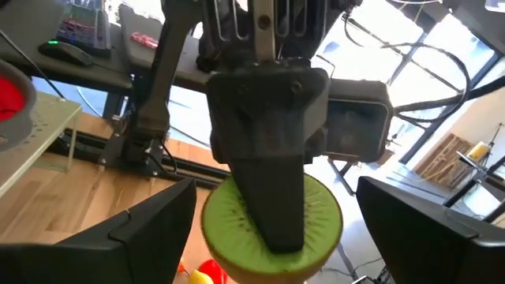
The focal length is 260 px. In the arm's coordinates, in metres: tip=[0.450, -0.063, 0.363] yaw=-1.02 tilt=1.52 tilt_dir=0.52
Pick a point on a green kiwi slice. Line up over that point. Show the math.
Green kiwi slice: pixel (233, 240)
Where the gripper would land: (282, 185)
Gap right in the image ≈ -0.015 m
Gap up in the image ≈ -0.024 m
Image right, in the arm's axes = (cos(yaw), sin(yaw)) = (cos(-1.02), sin(-1.02)) = (0.523, -0.852)
Image up, in the arm's axes = (-sin(yaw), cos(yaw)) = (0.852, 0.523)
Move = gap right × image right + gap up × image up = -0.015 × (0.523, -0.852) + (-0.024) × (0.852, 0.523) = (-0.028, 0.000) m
Target = tip + move = (0.450, -0.063) + (-0.028, 0.000) = (0.422, -0.063) m
Distance to move = √((-0.028)² + 0.000²) = 0.028 m
Already lined up (within 0.02 m)? 0.028 ≥ 0.02, so no
